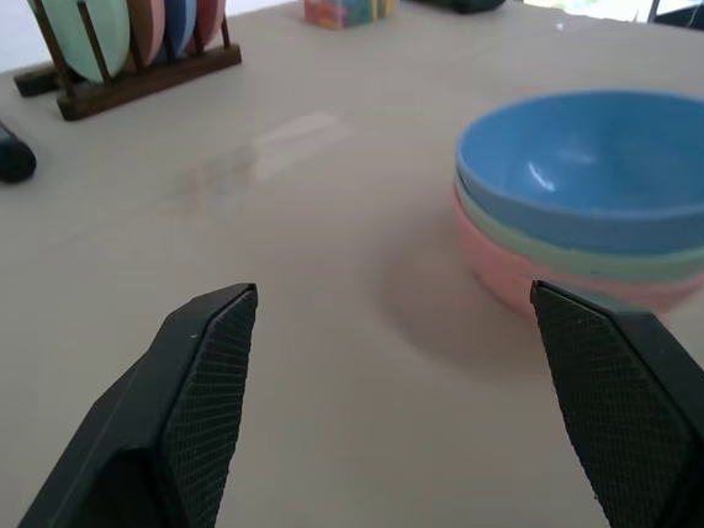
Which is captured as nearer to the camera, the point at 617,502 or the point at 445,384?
the point at 617,502

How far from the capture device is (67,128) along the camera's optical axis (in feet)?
1.48

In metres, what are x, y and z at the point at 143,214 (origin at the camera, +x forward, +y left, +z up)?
(0.344, 0.148, 0.035)

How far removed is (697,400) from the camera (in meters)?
0.06

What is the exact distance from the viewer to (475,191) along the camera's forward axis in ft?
0.72

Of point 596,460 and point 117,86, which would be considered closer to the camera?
point 596,460

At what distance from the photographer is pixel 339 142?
0.41 metres

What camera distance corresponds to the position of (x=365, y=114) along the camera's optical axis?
45.4cm

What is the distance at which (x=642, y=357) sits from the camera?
0.222 feet

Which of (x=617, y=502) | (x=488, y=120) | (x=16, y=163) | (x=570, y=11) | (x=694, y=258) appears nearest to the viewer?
(x=617, y=502)

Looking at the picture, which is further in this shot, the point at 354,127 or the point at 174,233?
the point at 354,127

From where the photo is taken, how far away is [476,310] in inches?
10.15

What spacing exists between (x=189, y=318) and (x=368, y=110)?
0.41 metres

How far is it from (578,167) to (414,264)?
113 mm

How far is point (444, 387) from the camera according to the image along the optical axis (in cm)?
22.3

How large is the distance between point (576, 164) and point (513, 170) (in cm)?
4.0

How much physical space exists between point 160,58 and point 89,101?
0.335ft

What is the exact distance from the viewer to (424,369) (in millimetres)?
231

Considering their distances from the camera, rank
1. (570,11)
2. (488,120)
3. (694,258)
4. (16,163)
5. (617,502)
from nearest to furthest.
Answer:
(617,502), (694,258), (488,120), (16,163), (570,11)

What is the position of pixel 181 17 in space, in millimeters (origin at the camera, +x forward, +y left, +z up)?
(490, 174, 252)

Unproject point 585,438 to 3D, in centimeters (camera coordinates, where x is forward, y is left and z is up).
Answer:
(8.1, -3.9, -2.9)

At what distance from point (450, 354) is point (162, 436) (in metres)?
0.19

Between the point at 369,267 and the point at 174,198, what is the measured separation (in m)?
0.17
